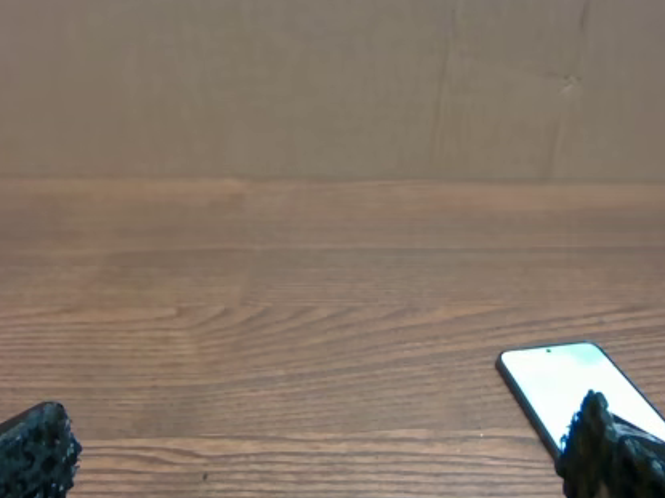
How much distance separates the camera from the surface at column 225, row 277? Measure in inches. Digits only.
17.3
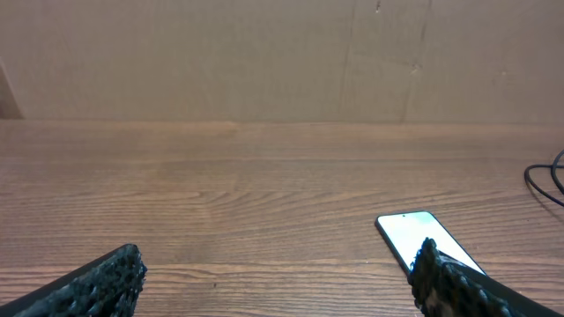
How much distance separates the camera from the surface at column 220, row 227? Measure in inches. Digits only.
13.5
